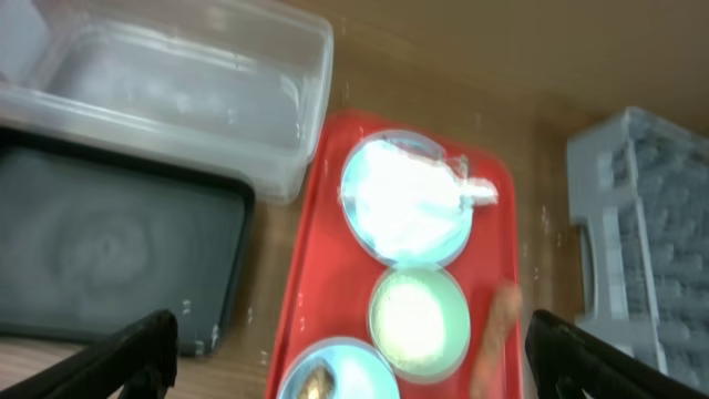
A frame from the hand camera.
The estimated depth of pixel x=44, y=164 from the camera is 367 mm.
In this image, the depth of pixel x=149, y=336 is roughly 82 mm.
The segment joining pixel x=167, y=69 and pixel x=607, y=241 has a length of 631 mm.
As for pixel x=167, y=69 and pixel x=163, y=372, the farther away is pixel x=167, y=69.
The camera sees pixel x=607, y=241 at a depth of 502 mm.
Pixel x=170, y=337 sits 92 mm from the camera.
